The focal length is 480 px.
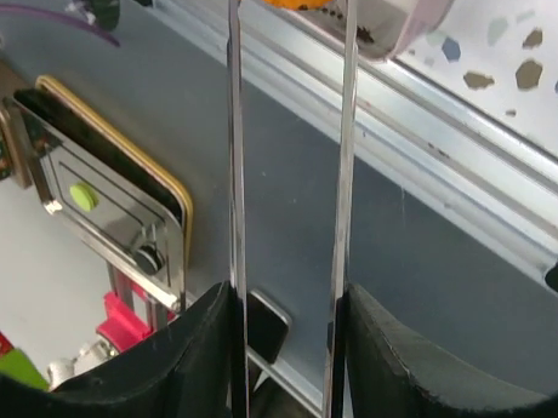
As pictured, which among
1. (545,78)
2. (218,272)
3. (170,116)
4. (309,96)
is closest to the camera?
(545,78)

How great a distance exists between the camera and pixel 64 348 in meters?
2.223

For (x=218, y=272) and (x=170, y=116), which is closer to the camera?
(x=170, y=116)

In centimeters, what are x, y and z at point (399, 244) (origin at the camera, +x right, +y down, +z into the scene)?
(10.7, 3.1, 42.0)

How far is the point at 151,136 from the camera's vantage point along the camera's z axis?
59.9 centimetres

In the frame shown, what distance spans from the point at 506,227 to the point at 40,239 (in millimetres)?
2427

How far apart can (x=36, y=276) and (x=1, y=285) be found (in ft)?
0.494

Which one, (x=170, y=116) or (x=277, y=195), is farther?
(x=170, y=116)

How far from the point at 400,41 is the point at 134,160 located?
44.4 cm

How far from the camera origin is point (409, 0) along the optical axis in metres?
0.302

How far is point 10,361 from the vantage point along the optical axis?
6.989 feet

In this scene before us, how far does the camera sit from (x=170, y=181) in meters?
0.601

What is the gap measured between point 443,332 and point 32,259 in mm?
2313

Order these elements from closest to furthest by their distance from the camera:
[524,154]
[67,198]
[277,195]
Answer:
[524,154], [277,195], [67,198]

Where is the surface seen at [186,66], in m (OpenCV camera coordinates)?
(-0.092, -0.141, 0.481)

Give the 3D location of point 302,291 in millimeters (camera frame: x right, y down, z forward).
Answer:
(28, 98, 564)

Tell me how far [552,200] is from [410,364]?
283 millimetres

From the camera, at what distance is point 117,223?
726 mm

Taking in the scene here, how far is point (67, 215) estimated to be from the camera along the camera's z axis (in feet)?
2.749

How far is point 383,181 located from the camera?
394 mm

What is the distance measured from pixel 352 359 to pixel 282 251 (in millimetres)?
426

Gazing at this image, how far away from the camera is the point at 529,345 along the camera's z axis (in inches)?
15.19

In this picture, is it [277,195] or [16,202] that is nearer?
[277,195]
